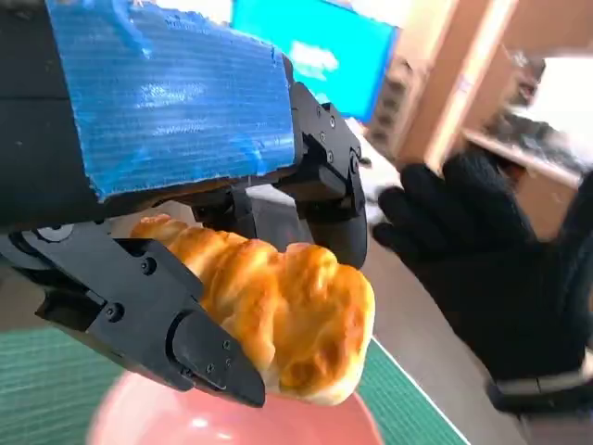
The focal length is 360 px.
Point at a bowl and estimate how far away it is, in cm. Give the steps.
Pixel: (141, 412)
Endpoints: (98, 408), (366, 408)
Size in the image = 366 − 98 = 268 px
Real size ≈ 19.5 cm
Depth = focal length × real size ÷ size in the image = 360 × 19.5 ÷ 268 = 26.2 cm
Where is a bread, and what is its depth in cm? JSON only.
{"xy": [297, 308], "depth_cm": 12.7}
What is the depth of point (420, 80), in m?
4.087
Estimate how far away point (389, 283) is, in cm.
211.1
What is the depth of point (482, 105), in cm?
305.0
